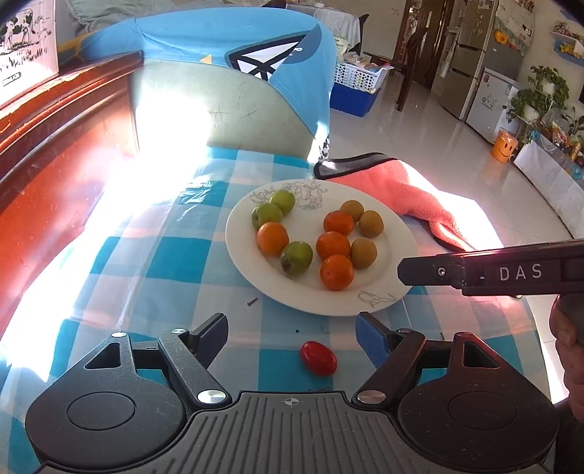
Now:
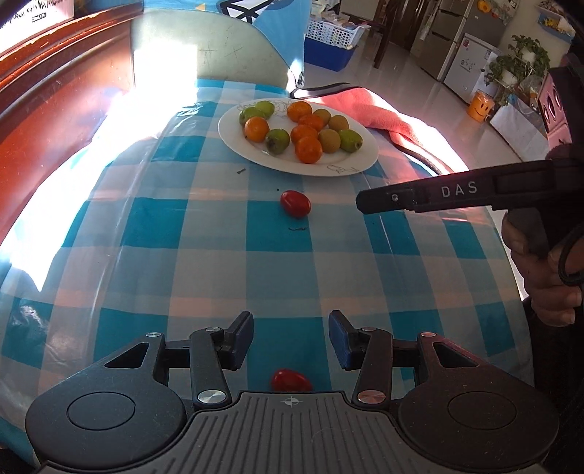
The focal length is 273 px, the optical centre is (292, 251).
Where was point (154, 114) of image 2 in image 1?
[155, 197]
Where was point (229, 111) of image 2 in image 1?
[241, 202]
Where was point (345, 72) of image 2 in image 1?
[368, 117]
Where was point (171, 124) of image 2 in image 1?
[172, 217]
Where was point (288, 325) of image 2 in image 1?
out of view
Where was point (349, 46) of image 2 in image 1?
[372, 90]
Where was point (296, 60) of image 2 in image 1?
[320, 125]
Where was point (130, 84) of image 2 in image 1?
[132, 150]
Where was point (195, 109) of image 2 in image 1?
[202, 194]
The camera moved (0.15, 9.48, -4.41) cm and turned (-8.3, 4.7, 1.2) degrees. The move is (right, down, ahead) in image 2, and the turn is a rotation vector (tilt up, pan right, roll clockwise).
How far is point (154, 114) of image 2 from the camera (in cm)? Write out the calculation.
In image 1: (155, 197)
Lens distortion: too large to triangulate
Estimated depth: about 33.0 cm
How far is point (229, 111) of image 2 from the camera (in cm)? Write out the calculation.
In image 1: (241, 202)
Lens distortion: too large to triangulate
Estimated depth: about 32.7 cm
